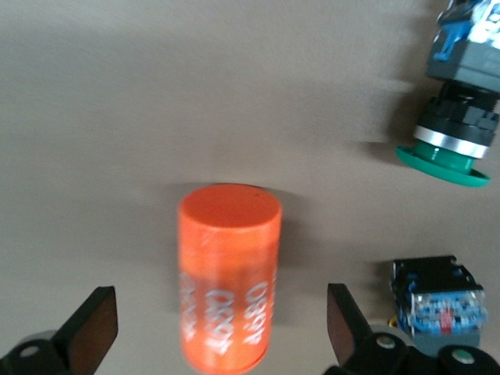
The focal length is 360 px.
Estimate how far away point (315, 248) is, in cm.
19.3
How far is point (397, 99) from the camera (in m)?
0.164
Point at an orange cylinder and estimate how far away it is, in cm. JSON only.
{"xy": [228, 222], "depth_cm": 14.8}
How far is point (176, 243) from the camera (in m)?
0.196
